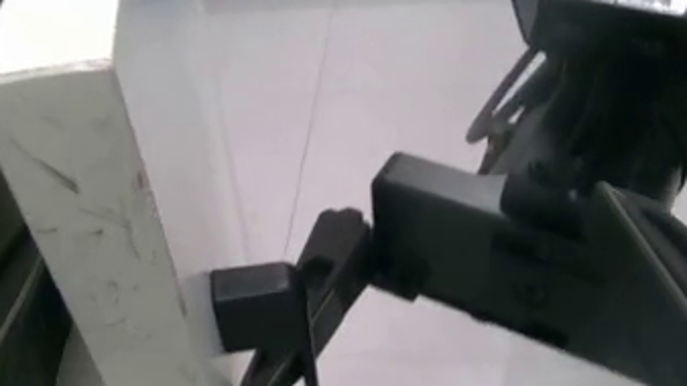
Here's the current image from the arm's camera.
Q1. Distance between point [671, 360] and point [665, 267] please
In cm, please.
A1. 1.4 cm.

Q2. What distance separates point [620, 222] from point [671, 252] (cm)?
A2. 1.0 cm.

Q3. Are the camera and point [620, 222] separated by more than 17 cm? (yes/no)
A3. No.

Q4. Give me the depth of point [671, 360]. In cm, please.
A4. 9.5 cm.

